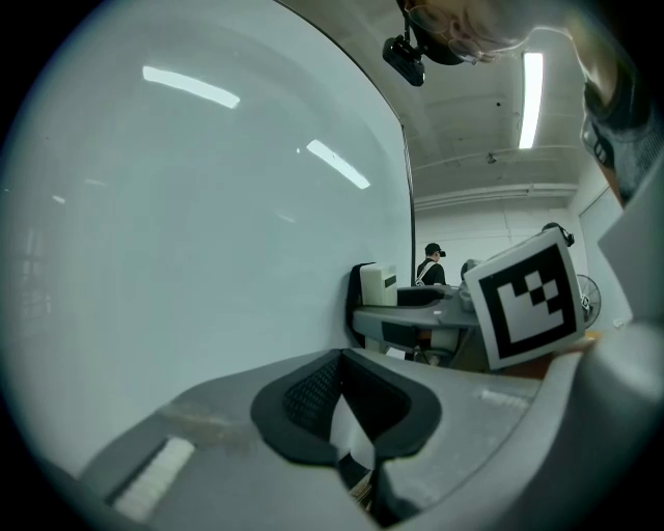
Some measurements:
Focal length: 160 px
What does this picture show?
A wide-angle view from a gripper in a white-walled room, with a large glossy white surface on the left, a black-and-white square marker on the right, and people nearby and in the background.
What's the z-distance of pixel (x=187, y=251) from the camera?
From where the picture was taken, pixel (x=187, y=251) is about 78 millimeters away.
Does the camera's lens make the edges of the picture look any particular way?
Yes, curved with dark corners
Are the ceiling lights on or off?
On
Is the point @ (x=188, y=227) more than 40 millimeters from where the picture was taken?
yes
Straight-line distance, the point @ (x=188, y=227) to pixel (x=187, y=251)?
The point @ (x=188, y=227) and pixel (x=187, y=251) sit about 15 millimeters from each other.
